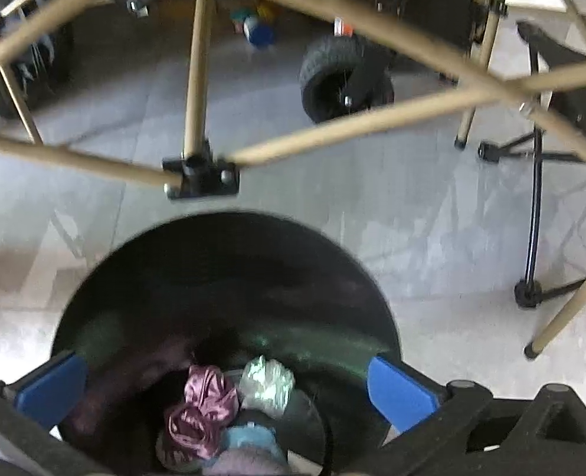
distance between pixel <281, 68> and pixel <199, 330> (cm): 70.9
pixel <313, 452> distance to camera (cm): 43.7
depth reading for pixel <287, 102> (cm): 84.9
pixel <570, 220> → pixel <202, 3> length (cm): 70.8
